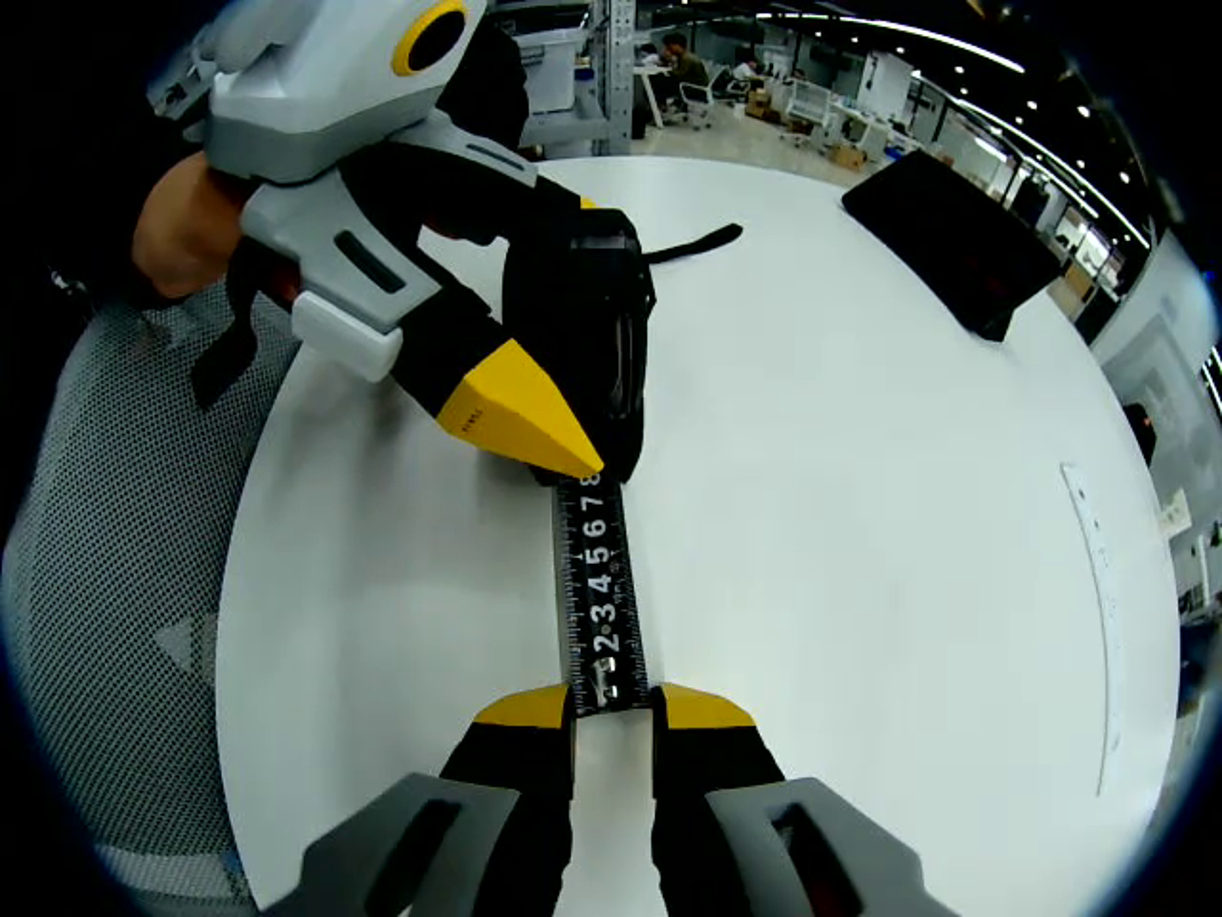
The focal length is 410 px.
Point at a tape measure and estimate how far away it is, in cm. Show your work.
Location: (596, 597)
Edge pixels: (558, 599), (633, 589)
Span in pixels = √((633 - 558)² + (599 - 589)²) = 76 px
True span ≈ 2.3 cm
Depth = focal length × true span / span in pixels = 410 × 2.3 / 76 = 12.4 cm
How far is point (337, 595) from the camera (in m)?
0.14
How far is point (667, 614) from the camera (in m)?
0.14
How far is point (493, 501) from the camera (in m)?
0.16
